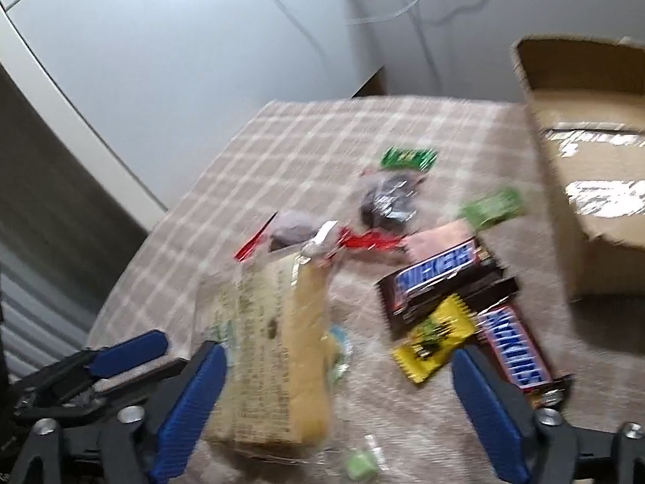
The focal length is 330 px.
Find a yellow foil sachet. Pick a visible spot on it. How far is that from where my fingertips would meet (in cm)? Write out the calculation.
Where the fingertips would meet: pixel (339, 350), depth ≈ 12.9 cm
Yellow foil sachet: pixel (435, 344), depth ≈ 16.8 cm
Forward = object depth - fingertip depth = 16.8 - 12.9 = 3.9 cm
Right of the fingertips ≈ 5.1 cm
Down from the fingertips ≈ 0.9 cm
Distance = √(forward² + right² + down²) = √(3.9² + 5.1² + 0.9²) = 6.5 cm
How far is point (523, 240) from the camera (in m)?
0.194
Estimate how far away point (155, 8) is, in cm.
30.6
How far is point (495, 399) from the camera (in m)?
0.078
